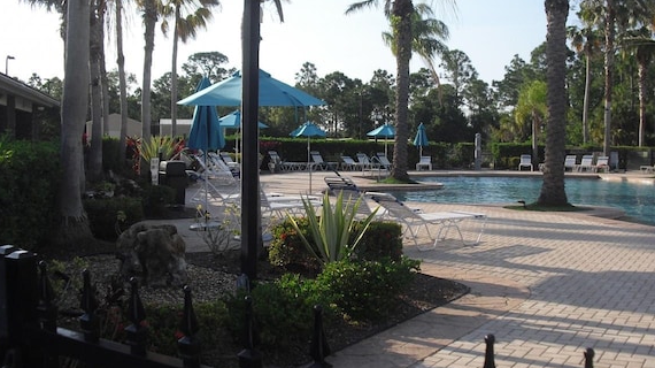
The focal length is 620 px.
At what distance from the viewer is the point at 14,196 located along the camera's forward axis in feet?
17.3

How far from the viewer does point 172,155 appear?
55.6 feet

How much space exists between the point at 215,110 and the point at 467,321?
824 centimetres

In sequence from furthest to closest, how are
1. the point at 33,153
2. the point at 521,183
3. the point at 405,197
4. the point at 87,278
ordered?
the point at 521,183
the point at 405,197
the point at 33,153
the point at 87,278

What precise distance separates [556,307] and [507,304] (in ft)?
1.35

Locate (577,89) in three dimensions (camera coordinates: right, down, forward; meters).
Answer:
(21.12, -8.01, 51.58)

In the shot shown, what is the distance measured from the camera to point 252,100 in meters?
4.81

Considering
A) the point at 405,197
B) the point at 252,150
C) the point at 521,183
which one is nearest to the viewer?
the point at 252,150

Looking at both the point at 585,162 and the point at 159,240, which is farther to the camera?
the point at 585,162

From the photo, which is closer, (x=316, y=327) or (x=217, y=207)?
(x=316, y=327)

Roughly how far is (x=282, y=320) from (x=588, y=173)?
30.1 metres

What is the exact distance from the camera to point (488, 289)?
5915mm

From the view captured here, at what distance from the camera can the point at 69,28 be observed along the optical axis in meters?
7.06

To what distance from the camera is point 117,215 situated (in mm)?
7940

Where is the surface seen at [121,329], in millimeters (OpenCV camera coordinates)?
(-1182, 833, 3570)

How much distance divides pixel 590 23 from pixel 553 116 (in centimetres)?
2573

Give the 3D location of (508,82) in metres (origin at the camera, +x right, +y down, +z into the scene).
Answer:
(19.95, -11.21, 67.49)

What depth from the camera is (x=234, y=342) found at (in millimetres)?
4097

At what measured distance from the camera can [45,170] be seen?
6331 mm

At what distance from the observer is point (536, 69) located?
61.4m

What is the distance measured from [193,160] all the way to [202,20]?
11.5m

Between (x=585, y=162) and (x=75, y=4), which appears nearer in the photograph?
(x=75, y=4)

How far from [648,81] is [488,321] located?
155 ft
